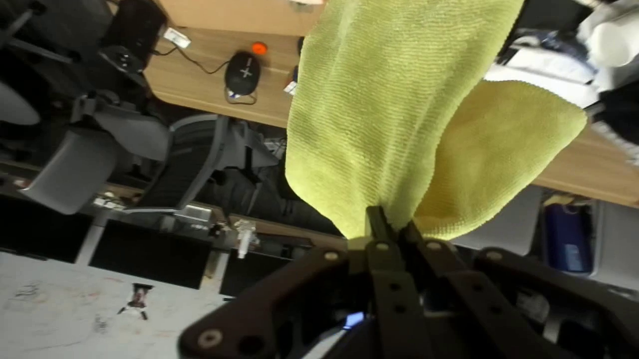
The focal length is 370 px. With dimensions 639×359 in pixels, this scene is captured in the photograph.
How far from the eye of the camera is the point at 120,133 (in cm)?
226.3

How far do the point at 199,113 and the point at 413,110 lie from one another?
2.136m

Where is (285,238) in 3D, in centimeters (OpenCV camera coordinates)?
(-29.4, 47.1, 302.2)

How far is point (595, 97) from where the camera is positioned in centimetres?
87.6

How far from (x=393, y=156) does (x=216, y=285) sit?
337.7 cm

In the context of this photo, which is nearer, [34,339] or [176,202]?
[176,202]

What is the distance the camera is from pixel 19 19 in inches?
88.47

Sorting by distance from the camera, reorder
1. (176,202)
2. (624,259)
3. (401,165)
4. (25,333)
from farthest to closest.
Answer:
(25,333)
(176,202)
(624,259)
(401,165)

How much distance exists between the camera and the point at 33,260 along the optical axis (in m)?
3.091

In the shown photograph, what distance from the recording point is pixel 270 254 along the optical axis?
3.199m

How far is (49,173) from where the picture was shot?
2.055 metres

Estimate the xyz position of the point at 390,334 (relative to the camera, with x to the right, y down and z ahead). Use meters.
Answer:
(0.015, 0.032, 0.078)

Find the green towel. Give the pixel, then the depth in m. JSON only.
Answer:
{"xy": [394, 99], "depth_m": 0.158}

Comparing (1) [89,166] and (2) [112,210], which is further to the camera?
(2) [112,210]

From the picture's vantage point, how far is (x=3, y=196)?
9.839ft

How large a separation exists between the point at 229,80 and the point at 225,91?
242 mm

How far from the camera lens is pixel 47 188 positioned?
209.0 cm

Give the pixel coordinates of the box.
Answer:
(239, 12)

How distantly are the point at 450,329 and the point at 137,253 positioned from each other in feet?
11.407
